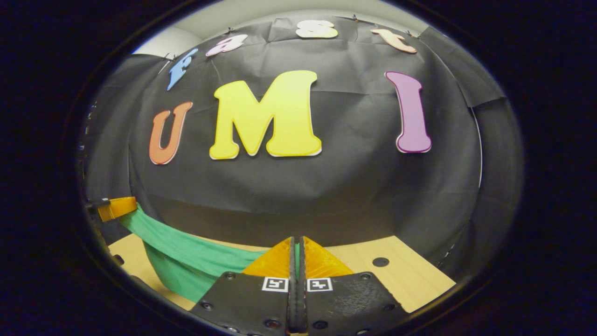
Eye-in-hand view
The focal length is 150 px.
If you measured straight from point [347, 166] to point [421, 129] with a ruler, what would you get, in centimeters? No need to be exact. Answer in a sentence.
Between point [347, 166] and point [421, 129], the distance is 28 centimeters.
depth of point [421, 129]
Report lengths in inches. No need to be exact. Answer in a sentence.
In this image, the depth of point [421, 129] is roughly 12 inches.
